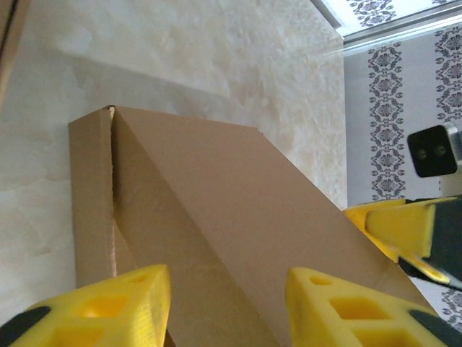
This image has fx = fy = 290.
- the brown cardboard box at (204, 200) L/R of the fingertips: left
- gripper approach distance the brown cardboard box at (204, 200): 5 cm
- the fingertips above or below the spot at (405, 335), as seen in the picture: above
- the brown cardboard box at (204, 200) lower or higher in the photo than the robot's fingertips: higher
